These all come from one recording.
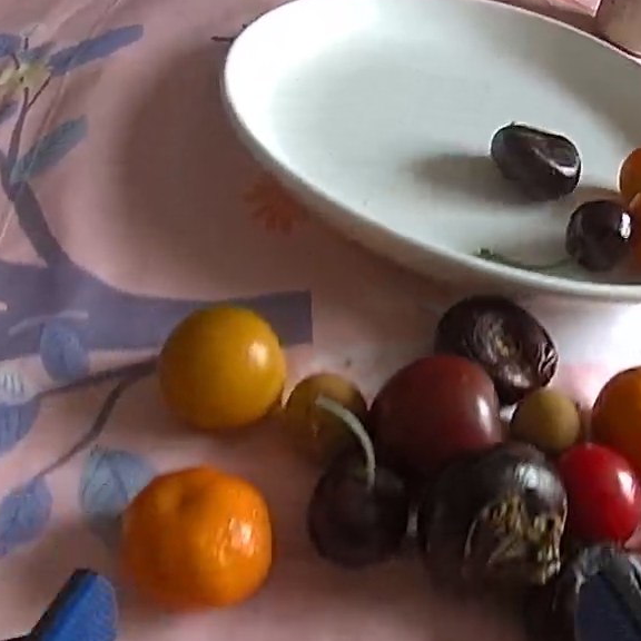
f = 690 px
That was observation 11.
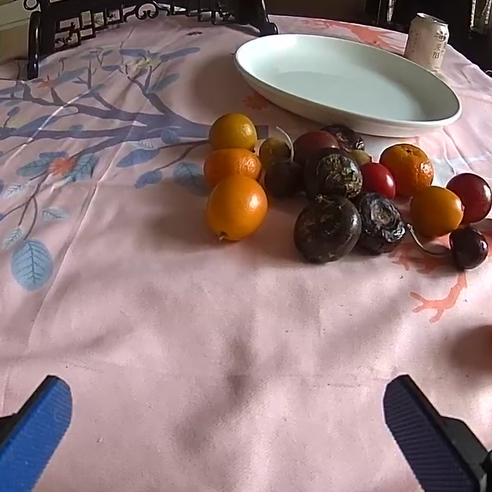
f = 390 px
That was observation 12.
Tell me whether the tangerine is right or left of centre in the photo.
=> right
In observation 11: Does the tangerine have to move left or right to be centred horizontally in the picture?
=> right
